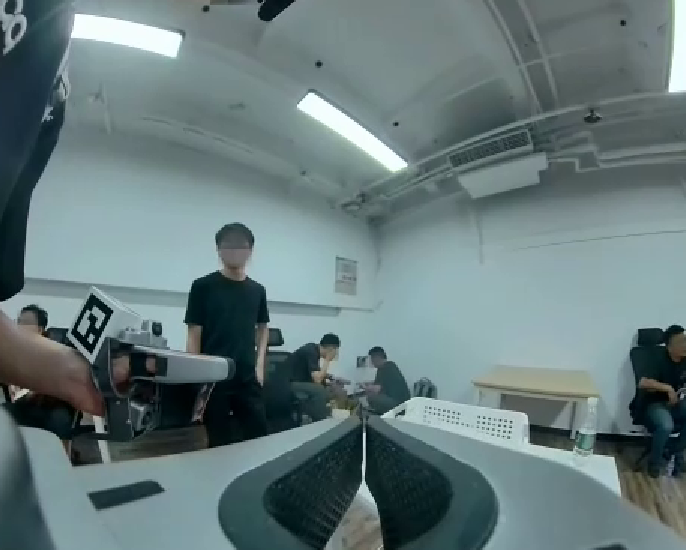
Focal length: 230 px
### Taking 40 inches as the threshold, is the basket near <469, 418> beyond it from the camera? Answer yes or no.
no

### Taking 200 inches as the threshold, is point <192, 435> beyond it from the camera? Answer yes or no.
no

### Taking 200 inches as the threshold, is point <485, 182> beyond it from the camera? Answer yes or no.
no

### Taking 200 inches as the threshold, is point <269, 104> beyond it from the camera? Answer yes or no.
no

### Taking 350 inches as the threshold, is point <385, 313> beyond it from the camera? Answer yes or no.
no

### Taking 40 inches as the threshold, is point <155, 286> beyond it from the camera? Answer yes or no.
yes

